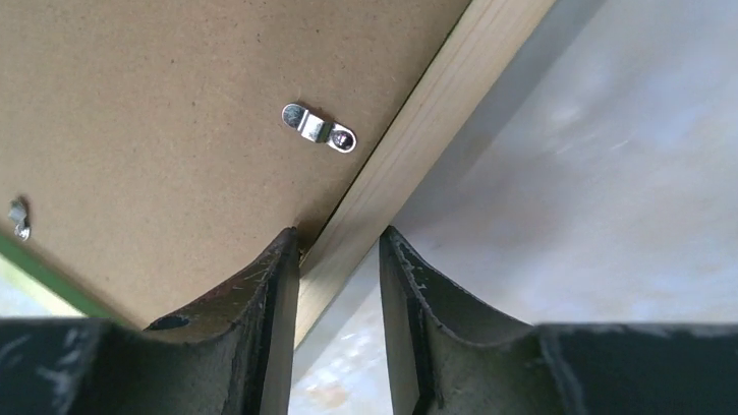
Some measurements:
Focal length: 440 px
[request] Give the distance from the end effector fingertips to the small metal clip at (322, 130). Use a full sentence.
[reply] The straight-line distance between the gripper tips and the small metal clip at (322, 130) is 3.6 centimetres.
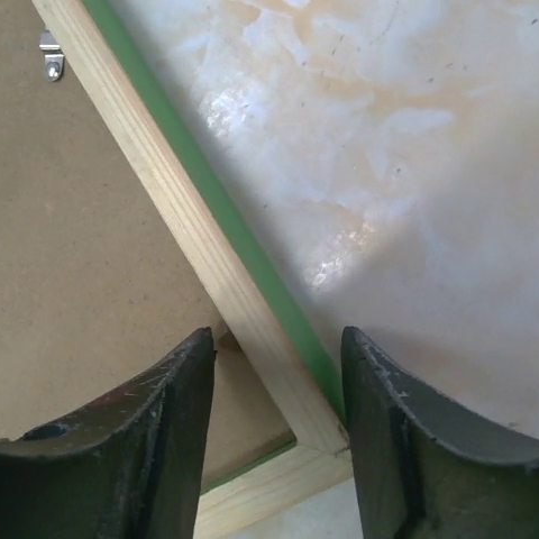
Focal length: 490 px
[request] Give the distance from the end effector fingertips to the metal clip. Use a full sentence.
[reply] The straight-line distance between the gripper tips and the metal clip is 12.1 centimetres.
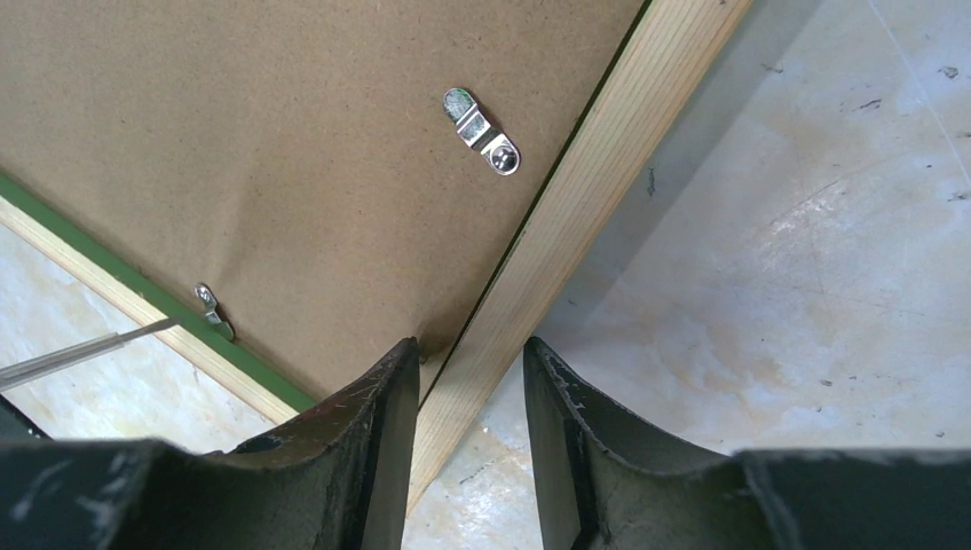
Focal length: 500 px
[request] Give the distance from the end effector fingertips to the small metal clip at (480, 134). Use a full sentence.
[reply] The straight-line distance between the gripper tips and the small metal clip at (480, 134) is 6.2 centimetres.
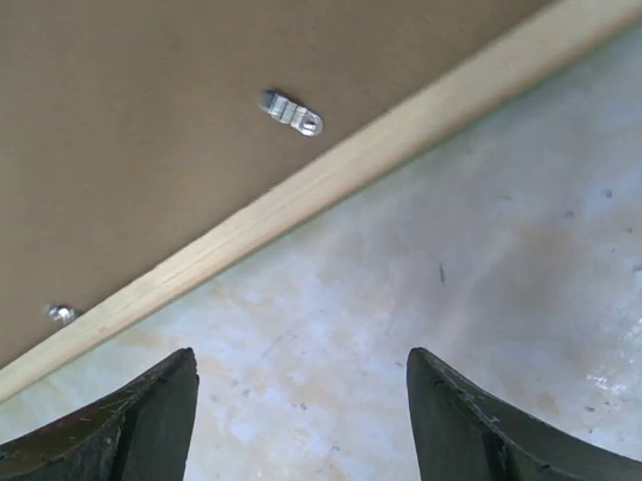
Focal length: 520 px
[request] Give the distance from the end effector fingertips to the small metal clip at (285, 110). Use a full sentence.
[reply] The straight-line distance between the gripper tips and the small metal clip at (285, 110) is 8.4 centimetres.
